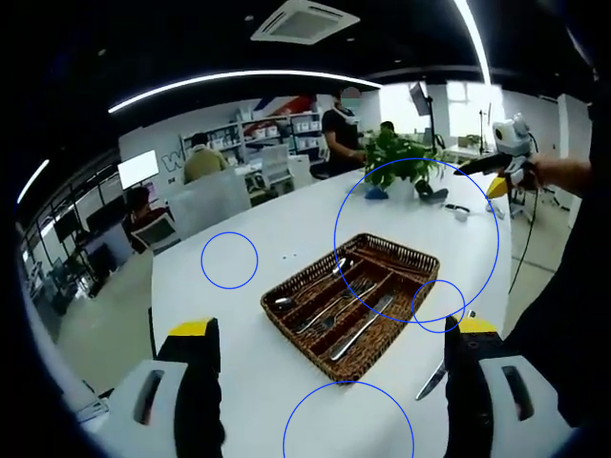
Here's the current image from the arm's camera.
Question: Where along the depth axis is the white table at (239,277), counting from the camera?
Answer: 55.2 cm

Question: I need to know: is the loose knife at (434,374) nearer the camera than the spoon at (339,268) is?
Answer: yes

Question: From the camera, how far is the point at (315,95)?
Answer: 514.0 cm

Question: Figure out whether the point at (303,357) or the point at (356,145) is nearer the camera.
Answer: the point at (303,357)

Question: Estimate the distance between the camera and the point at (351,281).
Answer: 47.2 cm

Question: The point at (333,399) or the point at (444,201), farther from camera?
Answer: the point at (444,201)

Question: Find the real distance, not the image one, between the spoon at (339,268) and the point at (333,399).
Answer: 31.7 cm

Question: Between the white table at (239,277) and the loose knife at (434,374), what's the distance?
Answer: 54.8 cm

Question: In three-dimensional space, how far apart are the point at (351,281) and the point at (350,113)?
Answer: 154.2 cm

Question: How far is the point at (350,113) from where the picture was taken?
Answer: 148.4 cm

